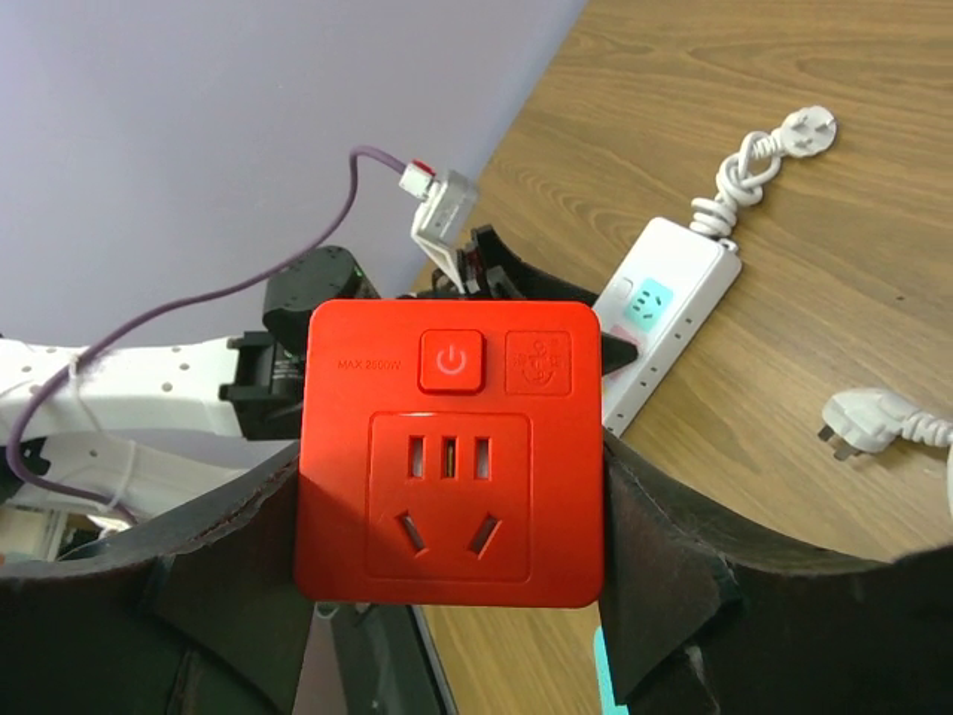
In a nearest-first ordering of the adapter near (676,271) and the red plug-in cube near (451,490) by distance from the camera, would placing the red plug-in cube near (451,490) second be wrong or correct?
wrong

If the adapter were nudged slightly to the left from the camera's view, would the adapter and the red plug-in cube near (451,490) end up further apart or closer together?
closer together

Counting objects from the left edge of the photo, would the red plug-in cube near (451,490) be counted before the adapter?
yes

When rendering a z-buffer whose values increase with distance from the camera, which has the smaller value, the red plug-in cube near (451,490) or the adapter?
the red plug-in cube

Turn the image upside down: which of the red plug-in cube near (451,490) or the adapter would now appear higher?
the red plug-in cube

